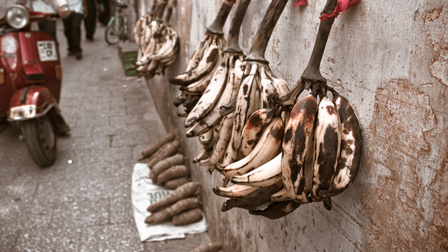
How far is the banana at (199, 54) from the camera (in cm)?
209.2
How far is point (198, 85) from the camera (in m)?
1.912
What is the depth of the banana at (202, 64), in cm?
192.1
